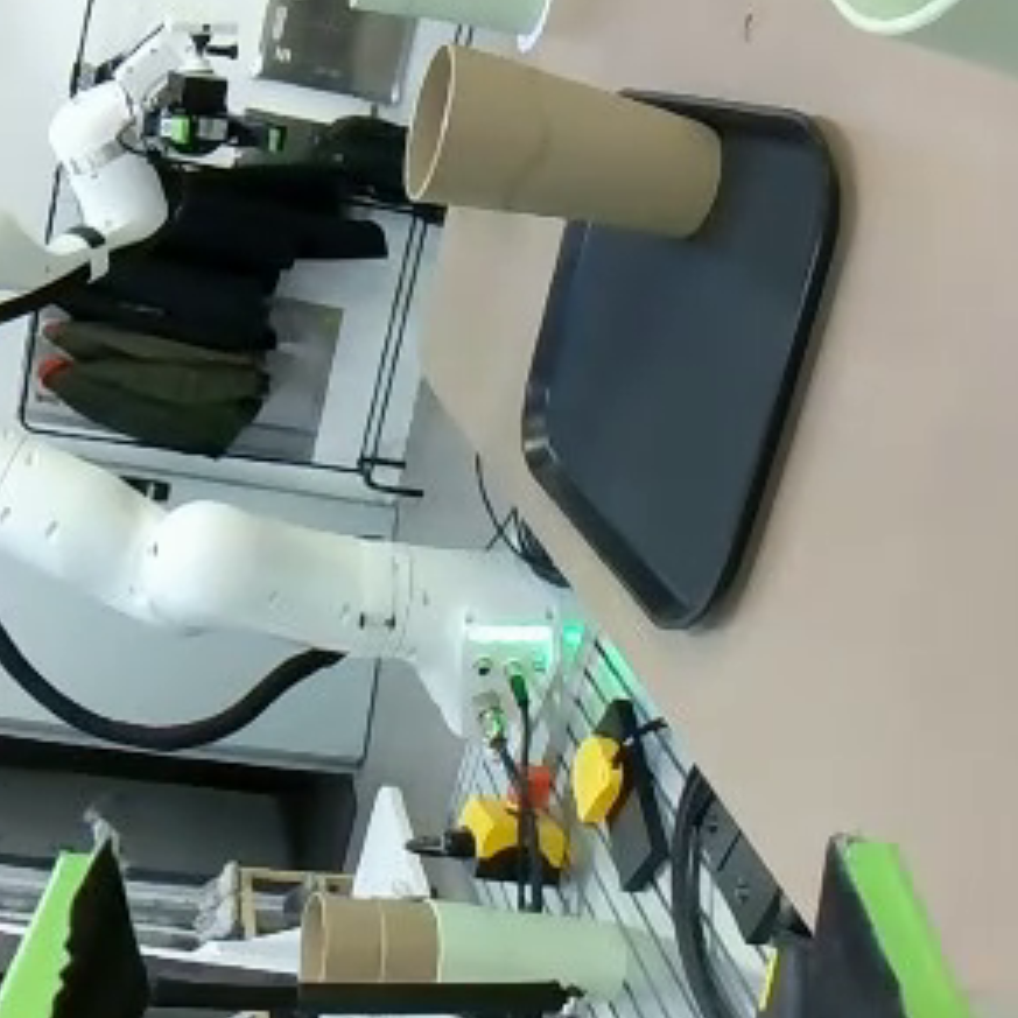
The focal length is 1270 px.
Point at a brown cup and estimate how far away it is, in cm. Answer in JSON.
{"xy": [512, 138], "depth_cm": 62.0}
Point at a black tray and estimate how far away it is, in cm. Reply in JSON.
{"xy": [673, 341], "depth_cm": 69.7}
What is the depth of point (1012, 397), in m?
0.420
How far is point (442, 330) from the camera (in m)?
1.196
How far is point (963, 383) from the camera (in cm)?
45.0
